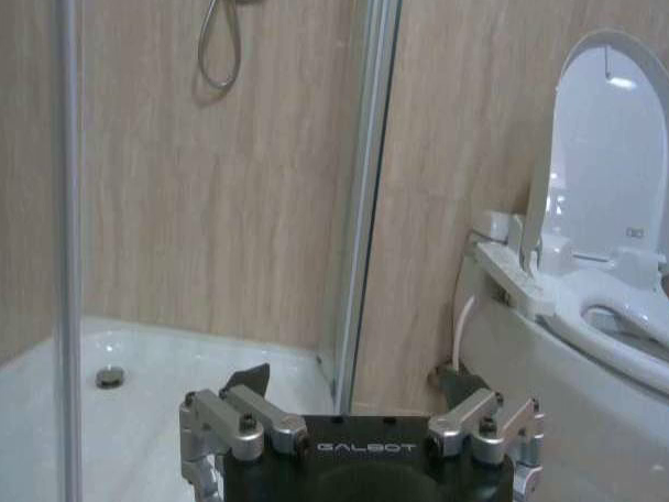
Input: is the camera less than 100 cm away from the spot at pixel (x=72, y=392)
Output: Yes.
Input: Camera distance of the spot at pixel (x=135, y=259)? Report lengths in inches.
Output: 43.2 in, roughly.
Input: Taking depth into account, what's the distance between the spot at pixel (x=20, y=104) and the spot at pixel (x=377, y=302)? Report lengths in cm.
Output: Around 101.0 cm, point to point.
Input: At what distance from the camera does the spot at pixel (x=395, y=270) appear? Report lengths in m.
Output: 1.164 m from the camera.
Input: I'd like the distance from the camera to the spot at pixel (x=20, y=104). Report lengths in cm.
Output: Close to 85.4 cm.
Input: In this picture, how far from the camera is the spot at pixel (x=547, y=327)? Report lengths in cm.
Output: About 78.4 cm from the camera.
